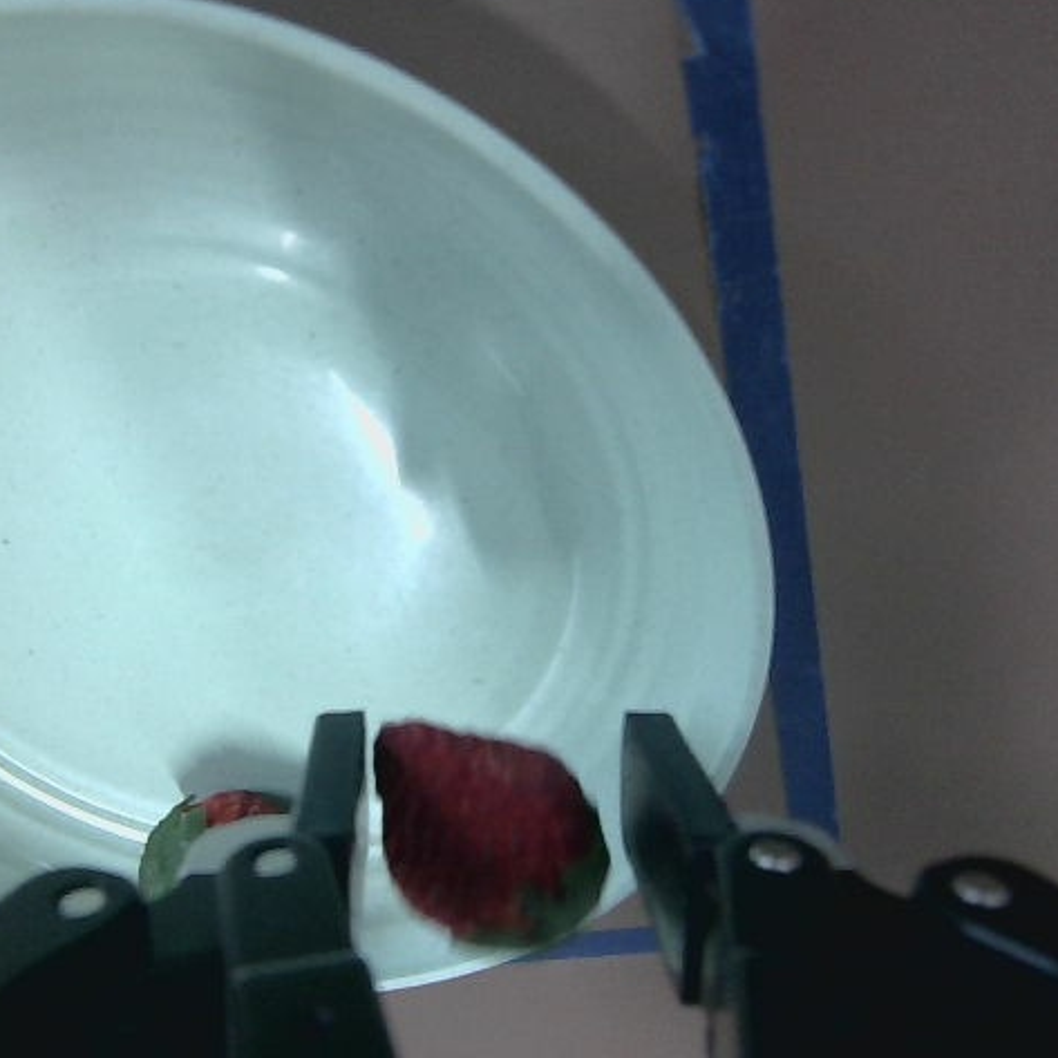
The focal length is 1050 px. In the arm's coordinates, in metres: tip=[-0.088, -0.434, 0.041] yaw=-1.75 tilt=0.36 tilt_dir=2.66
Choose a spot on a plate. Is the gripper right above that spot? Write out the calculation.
Plate: pixel (173, 397)
Spot straight below the gripper: (498, 771)
Offset right in the image ≈ -0.057 m
Offset up in the image ≈ 0.044 m
Image right, in the arm's axes = (cos(yaw), sin(yaw)) = (cos(-1.75), sin(-1.75)) = (-0.178, -0.984)
Image up, in the arm's axes = (-sin(yaw), cos(yaw)) = (0.984, -0.178)
Move = offset right × image right + offset up × image up = -0.057 × (-0.178, -0.984) + 0.044 × (0.984, -0.178) = (0.053, 0.048) m
Goal = tip + move = (-0.088, -0.434) + (0.053, 0.048) = (-0.035, -0.386) m
Length of the move = √(0.053² + 0.048²) = 0.072 m
Lined up (within 0.02 m)? 0.072 ≥ 0.02, so no
